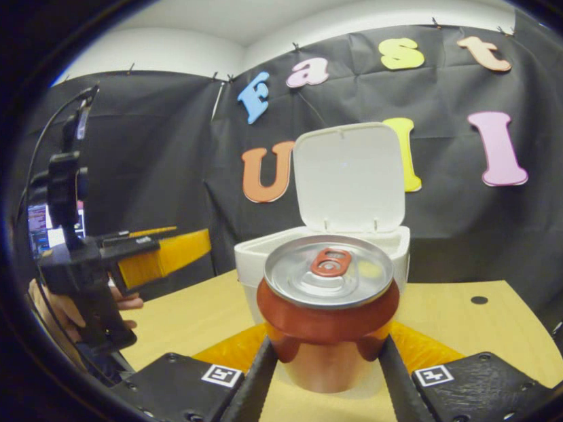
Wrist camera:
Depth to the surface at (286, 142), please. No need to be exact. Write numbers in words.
ninety-two centimetres
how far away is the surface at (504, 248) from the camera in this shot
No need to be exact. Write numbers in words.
thirty-nine centimetres
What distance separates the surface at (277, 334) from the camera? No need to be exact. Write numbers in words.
eight centimetres
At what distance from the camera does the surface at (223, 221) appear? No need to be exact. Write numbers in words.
one hundred eleven centimetres
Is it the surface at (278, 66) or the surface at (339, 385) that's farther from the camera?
the surface at (278, 66)
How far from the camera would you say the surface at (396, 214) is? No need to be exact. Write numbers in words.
thirty-one centimetres
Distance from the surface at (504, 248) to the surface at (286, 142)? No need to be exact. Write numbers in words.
ninety-eight centimetres
